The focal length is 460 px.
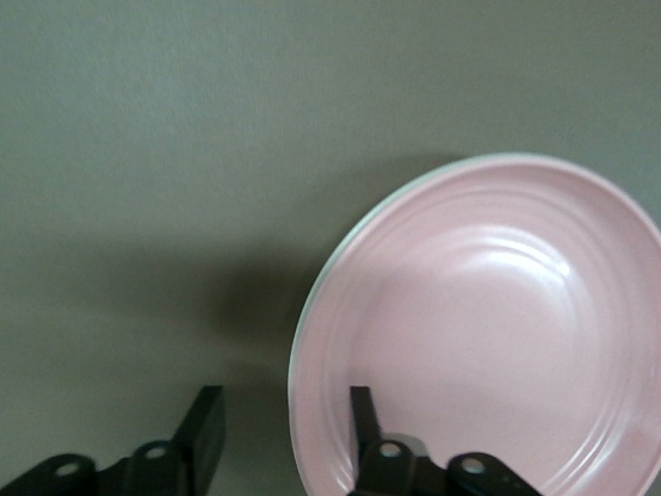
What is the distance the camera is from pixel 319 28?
19.6cm

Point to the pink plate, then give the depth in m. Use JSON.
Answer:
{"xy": [502, 339], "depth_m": 0.230}

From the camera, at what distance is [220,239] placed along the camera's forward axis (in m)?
0.201

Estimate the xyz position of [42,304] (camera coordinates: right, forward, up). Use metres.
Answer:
(-0.121, 0.189, -0.024)

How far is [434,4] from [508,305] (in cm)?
14.5

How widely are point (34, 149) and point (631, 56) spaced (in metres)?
0.278

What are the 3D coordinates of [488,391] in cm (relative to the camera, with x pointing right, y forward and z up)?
(7.8, 23.3, -7.1)

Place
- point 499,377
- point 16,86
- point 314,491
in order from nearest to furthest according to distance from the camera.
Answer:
point 16,86
point 314,491
point 499,377

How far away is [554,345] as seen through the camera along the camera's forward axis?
0.237 m

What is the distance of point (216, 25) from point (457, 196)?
12.5 cm

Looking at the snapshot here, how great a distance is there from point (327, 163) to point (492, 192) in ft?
0.245

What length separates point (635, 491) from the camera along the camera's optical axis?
0.244m

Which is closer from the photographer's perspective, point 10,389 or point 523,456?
point 10,389

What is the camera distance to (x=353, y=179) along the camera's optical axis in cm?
20.9

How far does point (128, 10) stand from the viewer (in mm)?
179

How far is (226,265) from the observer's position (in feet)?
0.665

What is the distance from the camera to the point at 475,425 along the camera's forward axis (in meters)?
0.234

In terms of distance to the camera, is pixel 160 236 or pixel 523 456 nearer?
pixel 160 236
